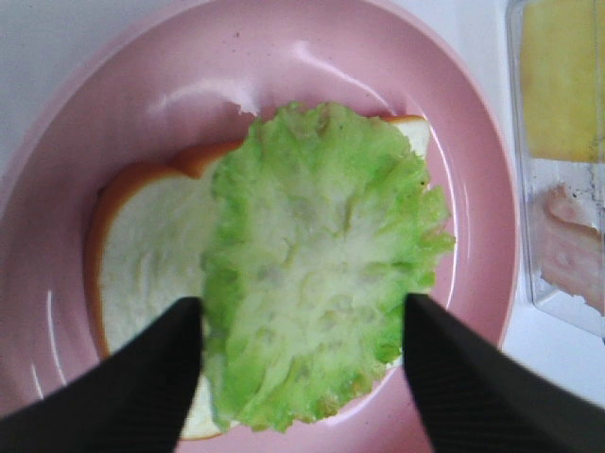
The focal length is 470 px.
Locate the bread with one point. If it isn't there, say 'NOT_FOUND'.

(x=143, y=265)

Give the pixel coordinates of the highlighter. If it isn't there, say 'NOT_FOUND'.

NOT_FOUND

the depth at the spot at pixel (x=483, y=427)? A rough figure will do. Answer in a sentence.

The spot at pixel (x=483, y=427) sits about 3 in away.

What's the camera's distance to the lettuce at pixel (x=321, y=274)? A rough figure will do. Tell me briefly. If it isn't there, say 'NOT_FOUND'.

Estimated at 7 in.

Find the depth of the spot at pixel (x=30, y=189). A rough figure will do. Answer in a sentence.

It's about 5 in away.

